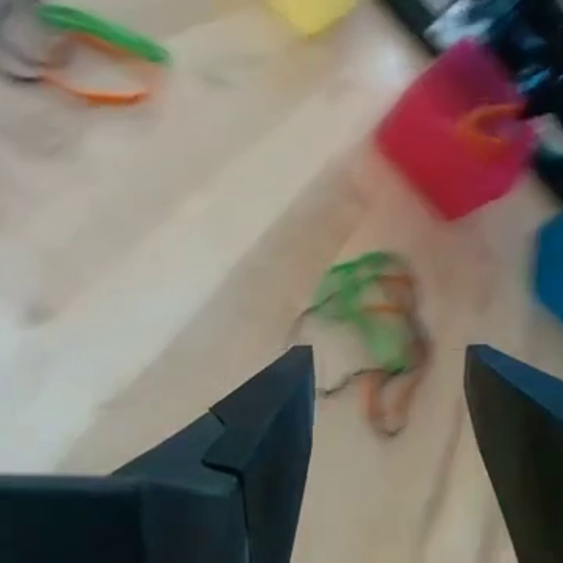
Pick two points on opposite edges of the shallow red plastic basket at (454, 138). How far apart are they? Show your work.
Physical span ≈ 12.4 cm
Edge pixels: (414, 82), (513, 182)
Apparent span = √((513 - 414)² + (182 - 82)²) = 141 px
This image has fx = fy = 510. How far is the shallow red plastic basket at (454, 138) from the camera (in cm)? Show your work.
Distance = focal length × physical span / apparent span = 510 × 12.4 / 141 = 44.9 cm
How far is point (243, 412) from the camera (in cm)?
7.4
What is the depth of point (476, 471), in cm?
35.7
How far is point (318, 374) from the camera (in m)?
0.309
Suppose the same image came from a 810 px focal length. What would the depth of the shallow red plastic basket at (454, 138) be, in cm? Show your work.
Distance = focal length × physical span / apparent span = 810 × 12.4 / 141 = 71.2 cm
